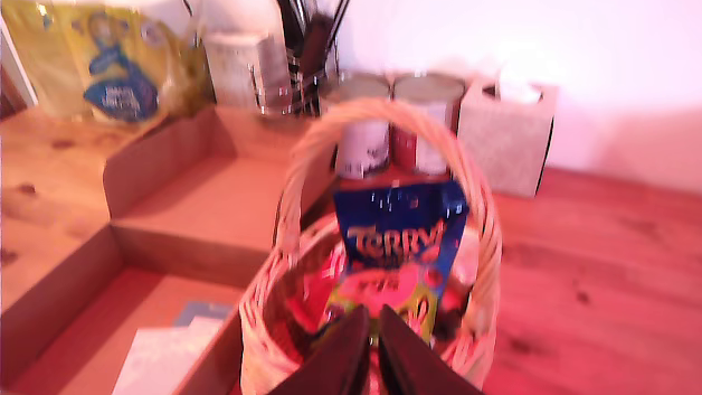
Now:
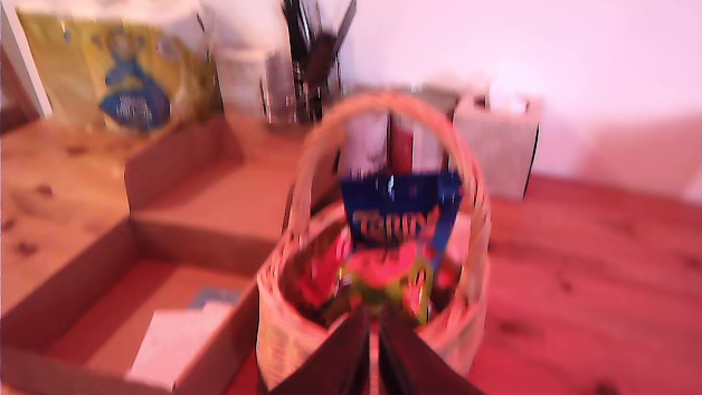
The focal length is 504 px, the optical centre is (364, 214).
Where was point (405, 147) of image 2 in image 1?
[408, 142]
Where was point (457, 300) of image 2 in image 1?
[464, 333]
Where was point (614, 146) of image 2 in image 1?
[635, 137]
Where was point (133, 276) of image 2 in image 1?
[116, 288]
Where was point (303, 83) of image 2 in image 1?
[298, 70]
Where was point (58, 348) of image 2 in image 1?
[35, 371]
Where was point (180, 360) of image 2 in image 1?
[163, 386]
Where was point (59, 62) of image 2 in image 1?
[41, 50]
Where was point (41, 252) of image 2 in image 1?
[21, 260]
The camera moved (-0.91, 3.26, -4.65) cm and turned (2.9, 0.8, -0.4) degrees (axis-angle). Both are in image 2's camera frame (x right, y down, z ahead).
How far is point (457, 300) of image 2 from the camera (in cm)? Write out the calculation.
Match in image 1: (464, 333)
Lens distortion: small
With the camera's turn undone = (464, 333) rotated by (-2.9, -0.8, 0.4) degrees = (457, 361)
Disparity in y = 361 - 300 = 61 px
Pixels from centre = 361 - 214 = 147 px
Depth = (focal length × move down - pixels from centre × move ahead) / disparity = (504 × 3.26 - 147 × (-4.65)) / 61 = (1643.04 - (-683.55)) / 61 = 2326.59 / 61 = 38.1 cm
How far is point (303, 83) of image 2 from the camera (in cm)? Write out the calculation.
Match in image 1: (298, 70)
Lens distortion: small
With the camera's turn undone = (298, 70) rotated by (-2.9, -0.8, 0.4) degrees = (293, 97)
Disparity in y = 97 - 83 = 14 px
Pixels from centre = 97 - 214 = -117 px
Depth = (focal length × move down - pixels from centre × move ahead) / disparity = (504 × 3.26 - (-117) × (-4.65)) / 14 = (1643.04 - 544.05) / 14 = 1098.99 / 14 = 78.5 cm
